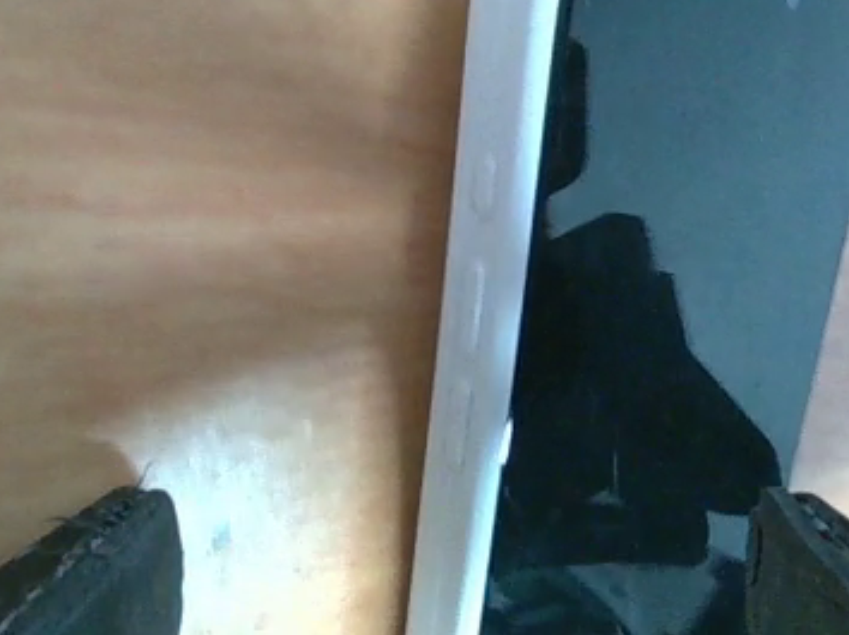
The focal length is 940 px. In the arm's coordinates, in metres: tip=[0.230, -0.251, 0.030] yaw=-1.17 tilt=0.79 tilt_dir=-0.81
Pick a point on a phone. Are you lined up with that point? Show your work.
Phone: pixel (675, 56)
Where the gripper would land, going straight down: (332, 465)
Error right in the picture ≈ 0.040 m
Error up in the picture ≈ 0.048 m
Picture right, in the arm's axes = (cos(yaw), sin(yaw)) = (cos(-1.17), sin(-1.17)) = (0.390, -0.921)
Picture up, in the arm's axes = (-sin(yaw), cos(yaw)) = (0.921, 0.390)
Move = error right × picture right + error up × picture up = 0.040 × (0.390, -0.921) + 0.048 × (0.921, 0.390) = (0.060, -0.018) m
Target = tip + move = (0.230, -0.251) + (0.060, -0.018) = (0.290, -0.269) m
Length of the move = √(0.060² + (-0.018)²) = 0.063 m
Lined up (within 0.02 m)? 0.063 ≥ 0.02, so no
